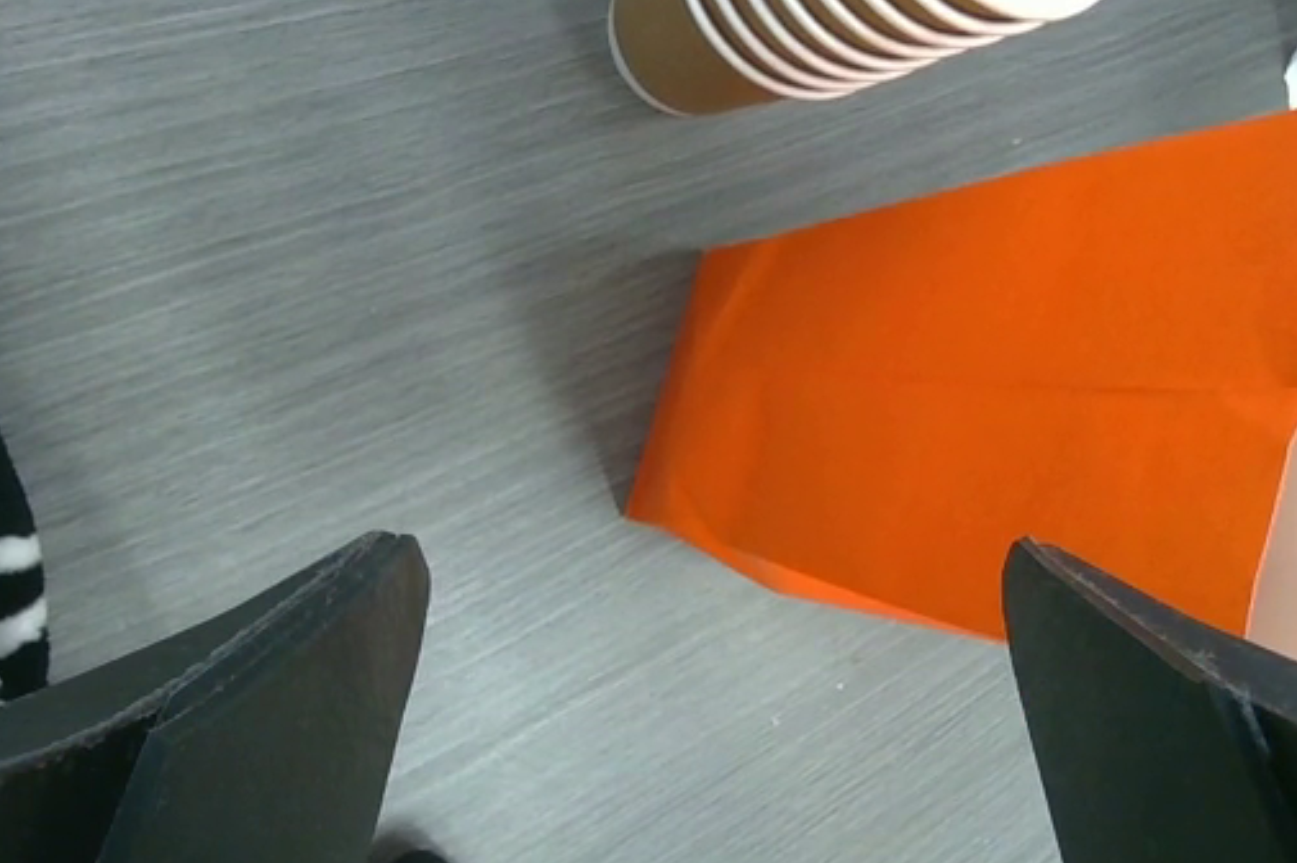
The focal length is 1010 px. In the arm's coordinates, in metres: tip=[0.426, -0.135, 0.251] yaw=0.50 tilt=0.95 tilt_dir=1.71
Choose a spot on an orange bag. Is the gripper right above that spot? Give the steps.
Orange bag: at (1059, 353)
Where the gripper would land: (419, 474)
Offset right in the image ≈ 0.095 m
Offset up in the image ≈ 0.035 m
Image right, in the arm's axes = (cos(yaw), sin(yaw)) = (cos(0.50), sin(0.50)) = (0.878, 0.479)
Image up, in the arm's axes = (-sin(yaw), cos(yaw)) = (-0.479, 0.878)
Move = offset right × image right + offset up × image up = 0.095 × (0.878, 0.479) + 0.035 × (-0.479, 0.878) = (0.067, 0.076) m
Goal = tip + move = (0.426, -0.135) + (0.067, 0.076) = (0.493, -0.059) m
Length of the move = √(0.067² + 0.076²) = 0.101 m
Lined up (within 0.02 m)? 0.101 ≥ 0.02, so no
